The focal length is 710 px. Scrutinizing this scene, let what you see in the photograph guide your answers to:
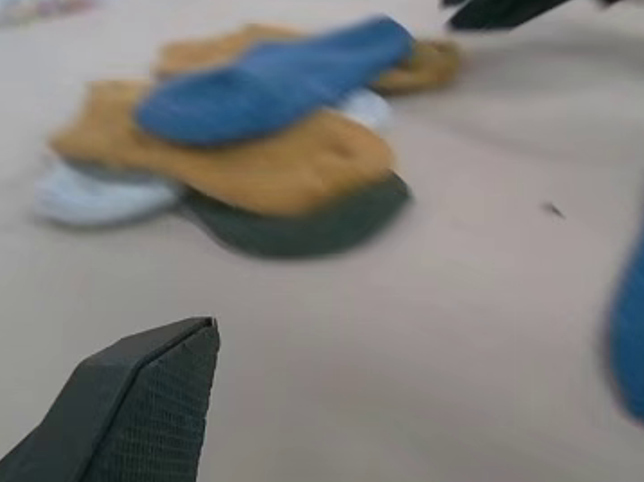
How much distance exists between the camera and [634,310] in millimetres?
201

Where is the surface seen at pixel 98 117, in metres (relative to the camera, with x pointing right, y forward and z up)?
(-0.099, 0.327, 0.054)

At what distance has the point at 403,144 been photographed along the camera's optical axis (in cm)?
30.9

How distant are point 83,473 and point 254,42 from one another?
38.9 cm

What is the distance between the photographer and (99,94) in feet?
1.141

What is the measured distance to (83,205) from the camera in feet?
0.948

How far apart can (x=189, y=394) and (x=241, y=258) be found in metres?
0.163

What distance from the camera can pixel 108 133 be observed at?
1.034 ft

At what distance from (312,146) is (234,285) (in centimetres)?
7.5

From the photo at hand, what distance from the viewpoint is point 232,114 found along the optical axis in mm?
304

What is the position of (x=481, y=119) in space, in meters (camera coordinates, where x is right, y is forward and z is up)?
(0.072, 0.319, 0.055)

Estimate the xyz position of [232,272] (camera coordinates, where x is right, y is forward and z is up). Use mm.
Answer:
(-30, 247, -11)

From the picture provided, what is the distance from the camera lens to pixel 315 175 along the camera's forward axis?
0.891ft

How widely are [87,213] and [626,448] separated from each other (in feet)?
0.705

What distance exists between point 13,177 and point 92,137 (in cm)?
4.2

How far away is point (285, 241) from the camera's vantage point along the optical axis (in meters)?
0.257

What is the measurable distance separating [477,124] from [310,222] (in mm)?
101

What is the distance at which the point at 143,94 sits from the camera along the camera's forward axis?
0.330m
